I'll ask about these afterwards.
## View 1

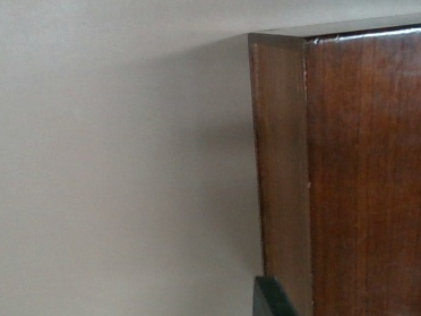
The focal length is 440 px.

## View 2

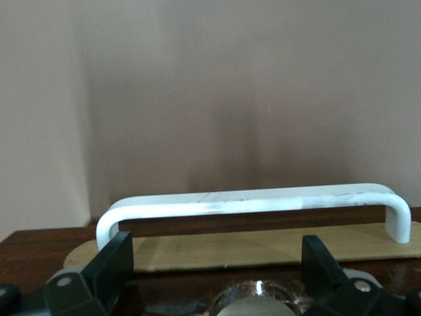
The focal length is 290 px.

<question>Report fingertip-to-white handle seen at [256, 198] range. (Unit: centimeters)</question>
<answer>From the fingertips, the distance to the white handle seen at [256, 198] comes to 3.9cm.</answer>
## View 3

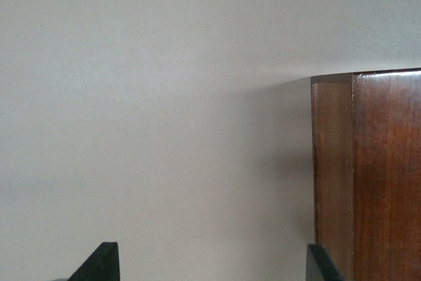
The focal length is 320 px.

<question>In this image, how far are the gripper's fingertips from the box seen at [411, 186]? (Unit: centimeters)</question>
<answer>Distance from the claw tips to the box seen at [411, 186] is estimated at 30.9cm.</answer>
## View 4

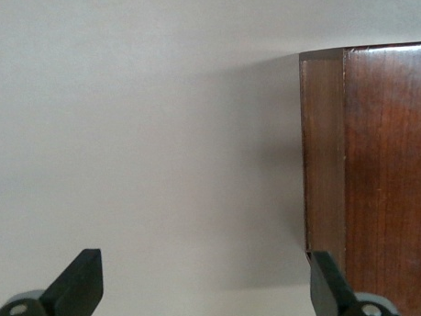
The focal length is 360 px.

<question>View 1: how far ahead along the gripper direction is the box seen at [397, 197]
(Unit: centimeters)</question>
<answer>The axial distance from the jaws to the box seen at [397, 197] is 18.0cm.</answer>
